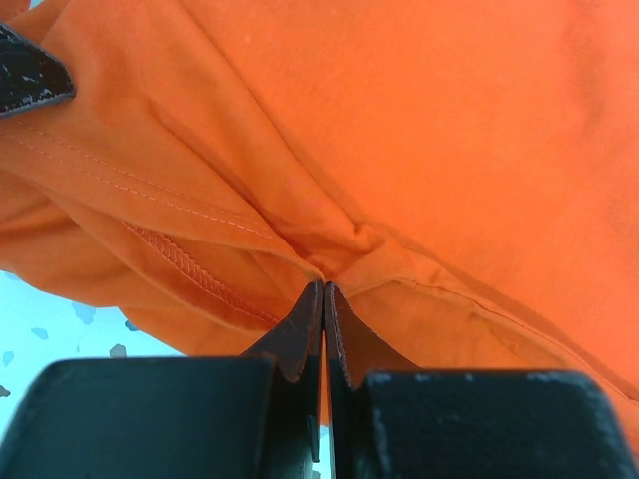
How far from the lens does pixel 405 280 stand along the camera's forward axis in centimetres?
16.5

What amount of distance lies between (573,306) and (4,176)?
0.818ft

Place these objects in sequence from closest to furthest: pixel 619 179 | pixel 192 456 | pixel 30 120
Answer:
1. pixel 192 456
2. pixel 30 120
3. pixel 619 179

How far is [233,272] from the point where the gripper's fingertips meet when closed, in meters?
0.043

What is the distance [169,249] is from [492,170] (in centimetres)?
14.2

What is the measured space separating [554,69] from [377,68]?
75 millimetres

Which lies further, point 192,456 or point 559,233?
point 559,233

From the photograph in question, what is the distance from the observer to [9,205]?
6.30 inches

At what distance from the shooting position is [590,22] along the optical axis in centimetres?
16.1

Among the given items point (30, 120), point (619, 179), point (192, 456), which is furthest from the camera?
point (619, 179)

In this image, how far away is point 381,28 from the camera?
163 mm

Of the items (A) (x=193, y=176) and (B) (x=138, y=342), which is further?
(B) (x=138, y=342)

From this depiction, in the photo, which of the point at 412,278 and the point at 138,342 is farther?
the point at 138,342

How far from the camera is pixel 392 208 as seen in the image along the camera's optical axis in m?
0.173

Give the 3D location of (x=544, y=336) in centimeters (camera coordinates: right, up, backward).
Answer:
(9.8, -4.1, -17.6)

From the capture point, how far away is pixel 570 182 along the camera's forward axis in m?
0.170

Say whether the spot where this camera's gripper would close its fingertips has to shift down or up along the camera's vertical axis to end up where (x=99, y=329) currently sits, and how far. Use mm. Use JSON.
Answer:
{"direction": "down", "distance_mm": 22}

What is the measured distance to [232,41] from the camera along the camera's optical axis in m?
0.163

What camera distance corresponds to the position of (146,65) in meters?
0.156

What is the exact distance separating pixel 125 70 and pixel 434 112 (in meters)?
0.127

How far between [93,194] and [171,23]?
74 mm

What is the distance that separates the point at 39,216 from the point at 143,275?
5.3 centimetres

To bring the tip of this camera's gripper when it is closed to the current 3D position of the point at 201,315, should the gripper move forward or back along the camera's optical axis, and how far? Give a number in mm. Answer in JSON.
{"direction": "forward", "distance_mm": 21}

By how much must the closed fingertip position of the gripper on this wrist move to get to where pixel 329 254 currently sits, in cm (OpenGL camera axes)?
(0.2, 1.4, -1.6)

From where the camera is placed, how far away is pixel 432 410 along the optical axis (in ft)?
0.102

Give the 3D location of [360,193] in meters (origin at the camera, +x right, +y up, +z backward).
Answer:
(0.015, 0.023, -0.172)

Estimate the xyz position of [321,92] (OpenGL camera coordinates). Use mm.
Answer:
(-2, 65, -167)
